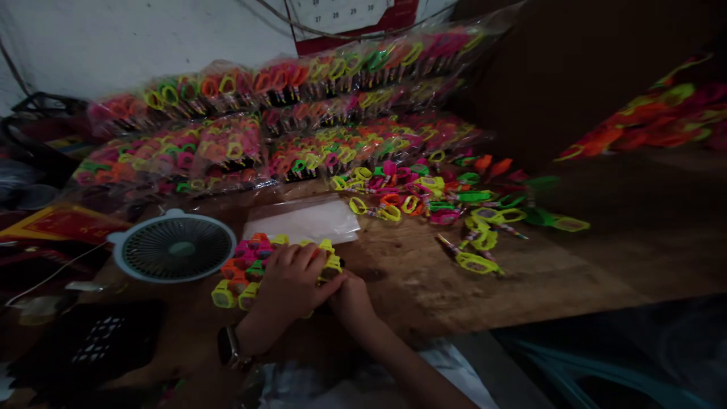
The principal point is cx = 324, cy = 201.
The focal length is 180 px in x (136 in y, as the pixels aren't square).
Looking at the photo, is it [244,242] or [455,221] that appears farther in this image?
[455,221]

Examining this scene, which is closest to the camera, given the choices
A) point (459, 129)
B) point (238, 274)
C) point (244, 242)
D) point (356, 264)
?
point (238, 274)

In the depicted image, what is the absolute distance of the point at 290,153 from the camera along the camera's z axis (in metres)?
0.530

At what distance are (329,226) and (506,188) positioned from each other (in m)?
0.454

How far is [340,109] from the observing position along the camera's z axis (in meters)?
0.560

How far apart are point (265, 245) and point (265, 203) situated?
0.235 metres

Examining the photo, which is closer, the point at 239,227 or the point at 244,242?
the point at 244,242

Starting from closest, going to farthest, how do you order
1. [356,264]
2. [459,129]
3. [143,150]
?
1. [356,264]
2. [143,150]
3. [459,129]

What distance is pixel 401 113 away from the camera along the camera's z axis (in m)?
0.609

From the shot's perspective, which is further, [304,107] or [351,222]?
[304,107]

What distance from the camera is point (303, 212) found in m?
0.472

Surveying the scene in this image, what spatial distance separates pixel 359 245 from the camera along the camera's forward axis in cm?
39.2

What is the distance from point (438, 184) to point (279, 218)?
42.4cm

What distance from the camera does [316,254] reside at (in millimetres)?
252

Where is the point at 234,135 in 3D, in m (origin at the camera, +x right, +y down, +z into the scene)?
(-0.212, -0.207, 0.417)

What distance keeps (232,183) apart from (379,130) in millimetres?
497

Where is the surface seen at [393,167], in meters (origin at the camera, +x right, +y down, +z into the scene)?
(0.191, -0.125, 0.490)

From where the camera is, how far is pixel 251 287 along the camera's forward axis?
10.43 inches

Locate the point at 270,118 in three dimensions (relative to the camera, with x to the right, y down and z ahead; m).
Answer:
(-0.170, -0.350, 0.561)

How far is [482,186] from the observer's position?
464 millimetres

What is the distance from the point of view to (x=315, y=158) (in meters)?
0.508

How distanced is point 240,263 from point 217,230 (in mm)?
131

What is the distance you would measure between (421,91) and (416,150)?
9.49 inches
